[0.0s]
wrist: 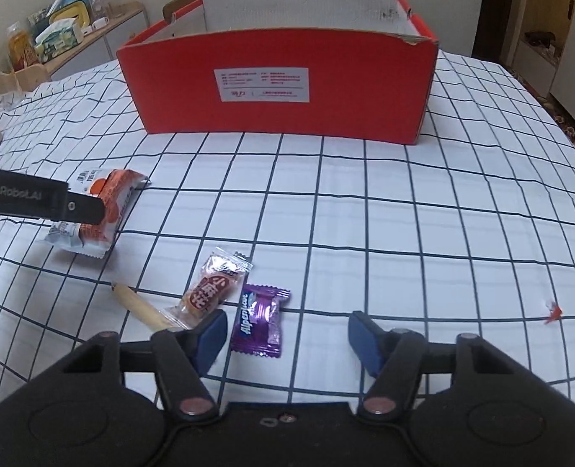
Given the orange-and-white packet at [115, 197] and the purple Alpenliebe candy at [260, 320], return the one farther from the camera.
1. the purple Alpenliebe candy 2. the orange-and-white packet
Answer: 2.
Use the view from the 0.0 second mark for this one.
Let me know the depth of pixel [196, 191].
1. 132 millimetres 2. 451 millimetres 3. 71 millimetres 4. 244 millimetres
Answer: 4.
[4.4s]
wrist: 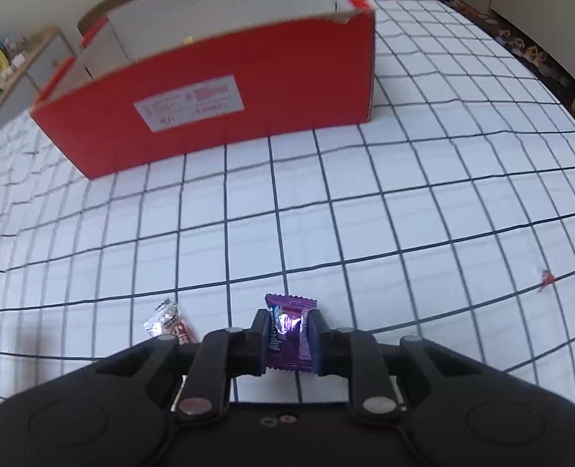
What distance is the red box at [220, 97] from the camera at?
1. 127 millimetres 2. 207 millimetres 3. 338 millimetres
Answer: 2.
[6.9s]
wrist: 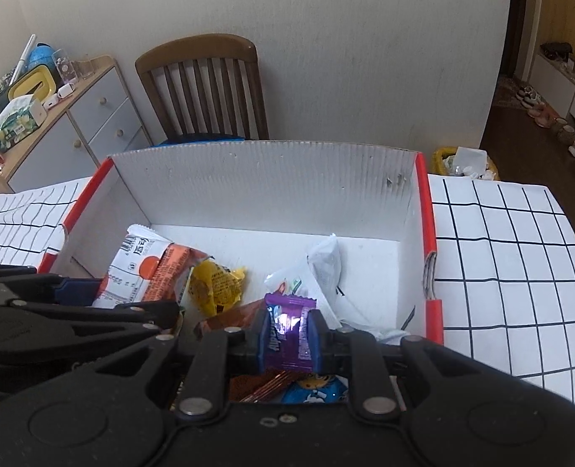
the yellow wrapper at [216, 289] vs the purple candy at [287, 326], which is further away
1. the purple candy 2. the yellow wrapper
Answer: 2.
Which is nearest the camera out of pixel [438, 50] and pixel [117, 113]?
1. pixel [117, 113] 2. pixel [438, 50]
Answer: 2.
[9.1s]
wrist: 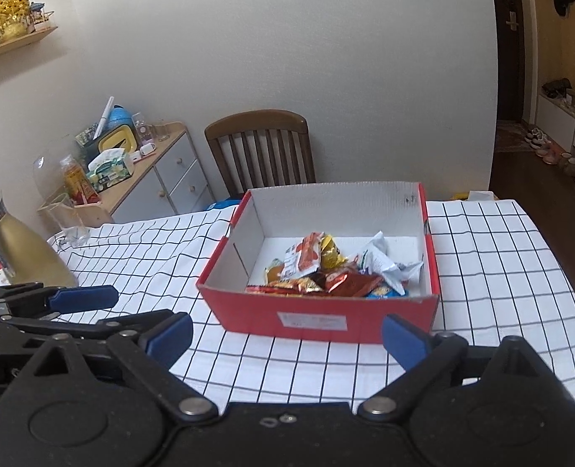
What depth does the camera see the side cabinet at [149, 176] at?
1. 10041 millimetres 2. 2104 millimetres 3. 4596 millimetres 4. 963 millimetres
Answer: 4.
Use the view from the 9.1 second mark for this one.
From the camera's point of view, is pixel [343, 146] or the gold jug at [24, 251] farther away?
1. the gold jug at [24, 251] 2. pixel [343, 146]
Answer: 2.
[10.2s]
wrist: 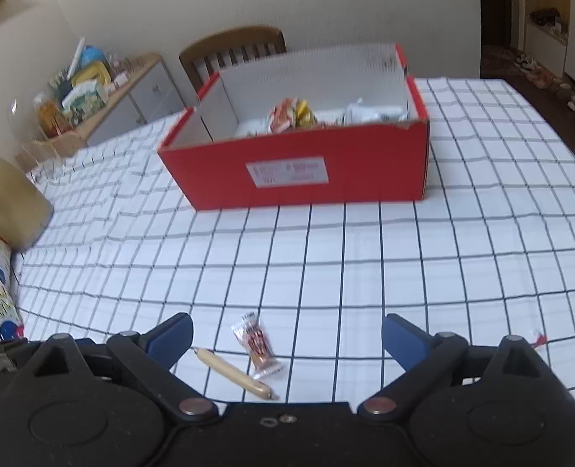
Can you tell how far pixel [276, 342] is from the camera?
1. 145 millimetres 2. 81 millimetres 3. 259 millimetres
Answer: 3.
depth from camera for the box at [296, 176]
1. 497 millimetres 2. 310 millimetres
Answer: 2.
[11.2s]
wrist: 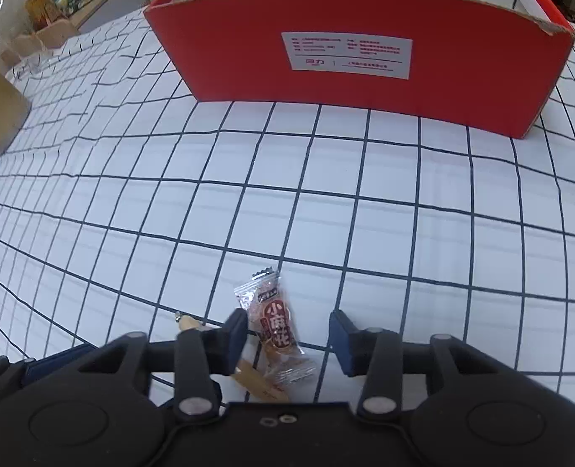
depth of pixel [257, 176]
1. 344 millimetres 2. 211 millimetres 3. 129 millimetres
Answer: 2.
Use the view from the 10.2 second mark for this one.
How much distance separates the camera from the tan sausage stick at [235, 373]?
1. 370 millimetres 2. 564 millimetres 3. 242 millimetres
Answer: 3.
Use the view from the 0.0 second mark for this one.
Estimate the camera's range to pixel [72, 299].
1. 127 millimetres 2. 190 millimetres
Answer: 2.
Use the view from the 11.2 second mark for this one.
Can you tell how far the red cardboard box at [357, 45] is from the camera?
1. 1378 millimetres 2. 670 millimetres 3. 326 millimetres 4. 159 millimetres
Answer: 4.
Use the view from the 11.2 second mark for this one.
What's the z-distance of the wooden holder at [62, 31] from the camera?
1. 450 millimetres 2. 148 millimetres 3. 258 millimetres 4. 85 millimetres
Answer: 1.
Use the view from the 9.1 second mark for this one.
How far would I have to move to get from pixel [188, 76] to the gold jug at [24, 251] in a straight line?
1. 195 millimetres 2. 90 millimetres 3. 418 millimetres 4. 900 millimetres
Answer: 4.
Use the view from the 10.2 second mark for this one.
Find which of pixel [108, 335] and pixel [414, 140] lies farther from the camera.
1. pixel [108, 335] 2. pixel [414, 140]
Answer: 1.
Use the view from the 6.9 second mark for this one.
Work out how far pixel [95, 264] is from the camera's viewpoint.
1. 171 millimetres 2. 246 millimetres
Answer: 2.
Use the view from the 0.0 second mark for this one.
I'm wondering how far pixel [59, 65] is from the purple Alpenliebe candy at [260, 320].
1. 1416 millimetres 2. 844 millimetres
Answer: 2.
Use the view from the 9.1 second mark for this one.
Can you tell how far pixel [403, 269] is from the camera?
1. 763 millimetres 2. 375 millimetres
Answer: 2.
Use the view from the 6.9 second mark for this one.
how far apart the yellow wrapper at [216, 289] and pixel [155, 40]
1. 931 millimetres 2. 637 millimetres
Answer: 1.
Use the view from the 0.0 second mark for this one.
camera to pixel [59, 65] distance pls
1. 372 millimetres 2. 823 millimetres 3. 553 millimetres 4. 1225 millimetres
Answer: 3.
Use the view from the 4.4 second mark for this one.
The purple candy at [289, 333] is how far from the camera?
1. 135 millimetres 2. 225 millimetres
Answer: 1.
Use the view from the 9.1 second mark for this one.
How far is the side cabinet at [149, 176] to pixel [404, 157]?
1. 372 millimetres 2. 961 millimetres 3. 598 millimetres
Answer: 2.
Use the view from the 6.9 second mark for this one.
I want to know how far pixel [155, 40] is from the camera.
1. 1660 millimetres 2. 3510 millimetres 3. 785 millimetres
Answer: 3.
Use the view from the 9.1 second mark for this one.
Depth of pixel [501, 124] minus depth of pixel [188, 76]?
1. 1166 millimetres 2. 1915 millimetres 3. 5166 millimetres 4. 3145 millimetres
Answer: 1.
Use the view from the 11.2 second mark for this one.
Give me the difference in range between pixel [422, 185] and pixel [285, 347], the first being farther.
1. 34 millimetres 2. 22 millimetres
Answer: 1.
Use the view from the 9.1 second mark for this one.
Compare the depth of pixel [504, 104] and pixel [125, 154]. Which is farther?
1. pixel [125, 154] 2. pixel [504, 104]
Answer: 2.
